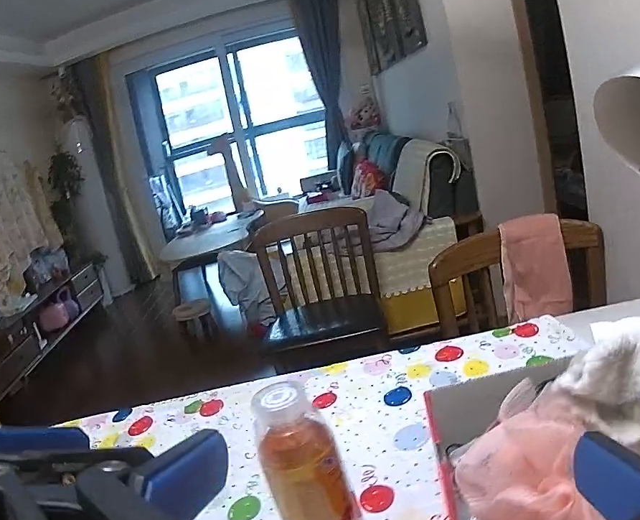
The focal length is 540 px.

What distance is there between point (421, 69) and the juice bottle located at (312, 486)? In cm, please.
Just about 251 centimeters.
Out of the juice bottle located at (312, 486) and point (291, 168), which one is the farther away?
Farther: point (291, 168)
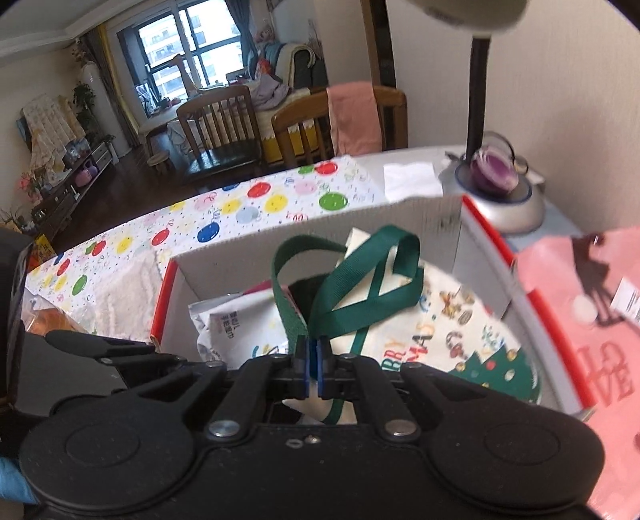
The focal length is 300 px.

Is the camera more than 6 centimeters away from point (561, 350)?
Yes.
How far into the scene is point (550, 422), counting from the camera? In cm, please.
I'd say 5 centimeters.
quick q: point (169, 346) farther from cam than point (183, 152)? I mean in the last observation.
No.
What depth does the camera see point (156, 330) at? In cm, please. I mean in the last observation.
About 19 centimeters.
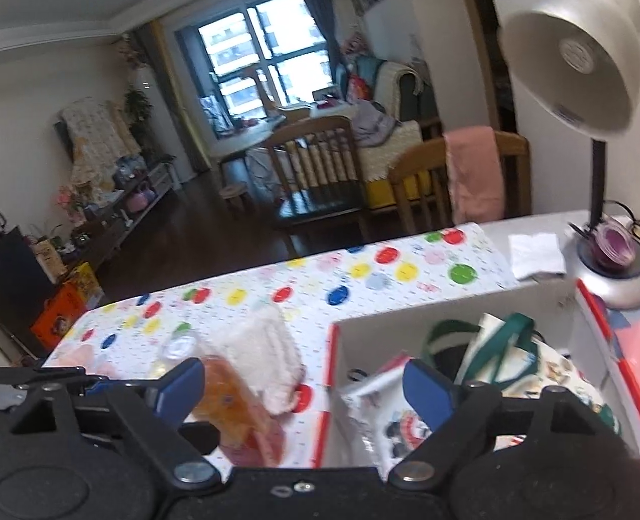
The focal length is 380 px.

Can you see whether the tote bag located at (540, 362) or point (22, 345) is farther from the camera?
It would be point (22, 345).
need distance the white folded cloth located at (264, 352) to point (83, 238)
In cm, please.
approx 291 centimeters
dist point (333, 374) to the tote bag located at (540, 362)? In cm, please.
Around 18 centimeters, point to point.
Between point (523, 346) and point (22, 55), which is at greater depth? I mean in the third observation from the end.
Looks like point (22, 55).
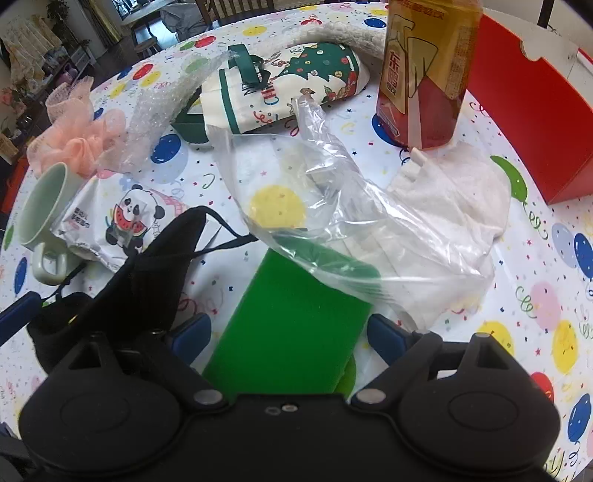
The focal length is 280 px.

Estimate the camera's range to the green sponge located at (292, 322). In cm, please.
14 centimeters.
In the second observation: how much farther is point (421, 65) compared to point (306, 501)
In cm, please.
59 centimeters farther.
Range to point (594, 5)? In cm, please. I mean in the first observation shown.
88 centimeters, roughly.
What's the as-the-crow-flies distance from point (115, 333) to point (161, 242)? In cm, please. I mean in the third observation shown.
Roughly 261 centimeters in a straight line.
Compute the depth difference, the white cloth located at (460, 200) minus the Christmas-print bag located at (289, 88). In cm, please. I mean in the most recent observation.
Roughly -4 centimeters.
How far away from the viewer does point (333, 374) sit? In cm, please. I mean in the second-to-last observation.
Looks like 33 centimeters.
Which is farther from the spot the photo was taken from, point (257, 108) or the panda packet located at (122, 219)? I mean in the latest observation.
The farther one is point (257, 108).
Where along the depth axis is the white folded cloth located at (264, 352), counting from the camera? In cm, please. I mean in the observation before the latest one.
Looks like 51 centimeters.
